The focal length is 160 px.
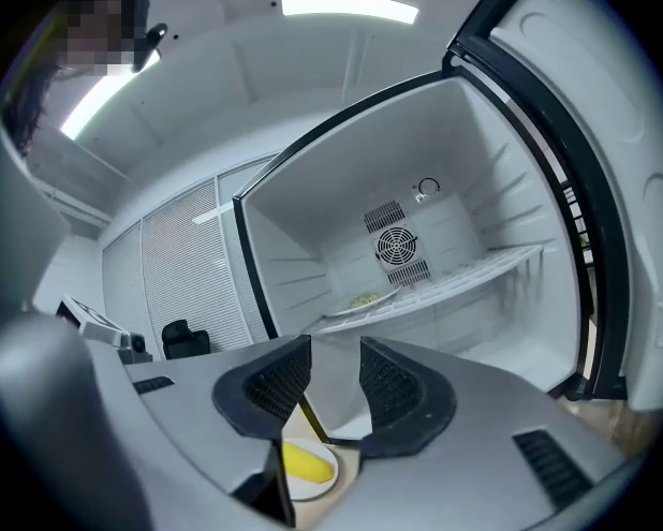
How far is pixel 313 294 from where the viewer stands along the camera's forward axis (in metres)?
0.312

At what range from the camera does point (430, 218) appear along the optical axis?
30.1 cm

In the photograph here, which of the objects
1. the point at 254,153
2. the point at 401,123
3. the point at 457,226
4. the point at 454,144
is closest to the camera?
the point at 401,123

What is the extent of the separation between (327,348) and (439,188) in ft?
1.293

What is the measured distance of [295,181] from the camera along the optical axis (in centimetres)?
23.0

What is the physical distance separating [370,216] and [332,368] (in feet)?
1.063

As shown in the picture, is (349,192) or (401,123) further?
(349,192)

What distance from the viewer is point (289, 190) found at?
9.54 inches

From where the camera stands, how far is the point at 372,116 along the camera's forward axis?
0.495 ft

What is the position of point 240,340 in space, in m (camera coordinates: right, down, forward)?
(-0.728, 0.609, 1.150)

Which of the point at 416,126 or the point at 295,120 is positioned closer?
the point at 416,126

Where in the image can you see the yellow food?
(308, 466)

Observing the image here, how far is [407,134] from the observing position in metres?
0.189

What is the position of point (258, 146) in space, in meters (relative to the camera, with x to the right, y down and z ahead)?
(-0.795, -1.270, 1.407)

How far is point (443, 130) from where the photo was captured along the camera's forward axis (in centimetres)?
17.5

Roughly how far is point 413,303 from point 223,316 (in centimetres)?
144.0

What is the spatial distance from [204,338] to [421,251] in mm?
1503

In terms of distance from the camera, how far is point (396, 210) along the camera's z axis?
33.1 cm
